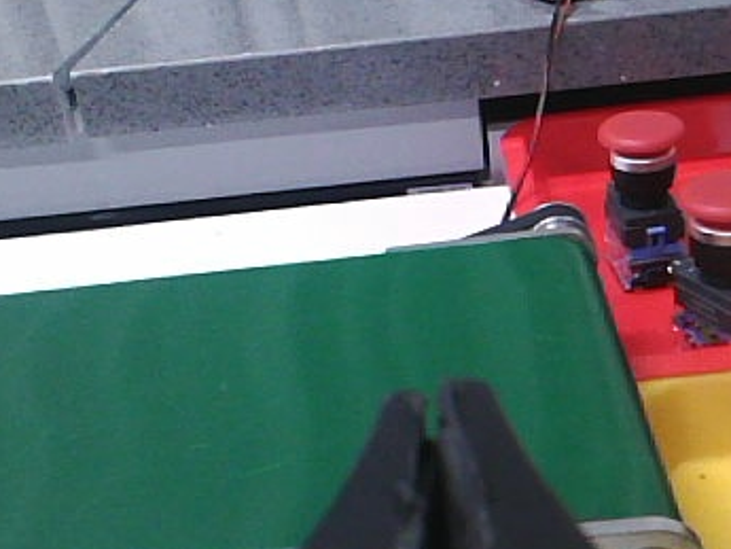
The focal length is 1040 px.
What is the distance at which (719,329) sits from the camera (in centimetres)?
39.9

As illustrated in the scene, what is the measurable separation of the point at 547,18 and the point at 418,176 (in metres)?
0.120

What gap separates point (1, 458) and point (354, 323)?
116mm

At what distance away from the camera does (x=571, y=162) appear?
583 millimetres

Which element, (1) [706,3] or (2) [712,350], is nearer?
(2) [712,350]

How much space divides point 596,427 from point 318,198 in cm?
34.3

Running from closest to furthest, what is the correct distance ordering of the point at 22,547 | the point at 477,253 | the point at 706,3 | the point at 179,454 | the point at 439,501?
the point at 439,501
the point at 22,547
the point at 179,454
the point at 477,253
the point at 706,3

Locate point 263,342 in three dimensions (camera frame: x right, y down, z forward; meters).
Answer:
(-0.034, 0.023, 0.357)

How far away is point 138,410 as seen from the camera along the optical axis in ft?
1.096

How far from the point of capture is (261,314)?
37.1 centimetres

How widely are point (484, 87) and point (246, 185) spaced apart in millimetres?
151

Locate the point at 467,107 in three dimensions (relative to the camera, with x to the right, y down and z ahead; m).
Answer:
(0.057, -0.093, 0.576)

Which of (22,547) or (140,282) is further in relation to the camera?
(140,282)

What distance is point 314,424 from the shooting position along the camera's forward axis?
0.315m

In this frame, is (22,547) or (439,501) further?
(22,547)

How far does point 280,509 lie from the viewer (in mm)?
286

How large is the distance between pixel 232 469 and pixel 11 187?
0.364 metres

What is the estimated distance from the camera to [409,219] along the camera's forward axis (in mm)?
573

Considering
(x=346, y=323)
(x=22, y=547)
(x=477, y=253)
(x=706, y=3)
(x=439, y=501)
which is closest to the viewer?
(x=439, y=501)

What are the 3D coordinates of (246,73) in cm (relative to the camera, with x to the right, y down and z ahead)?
(-6.4, -10.8, 55.7)

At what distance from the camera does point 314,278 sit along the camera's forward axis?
1.272ft

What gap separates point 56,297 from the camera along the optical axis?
0.402m

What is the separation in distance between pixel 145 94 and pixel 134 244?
0.085 metres
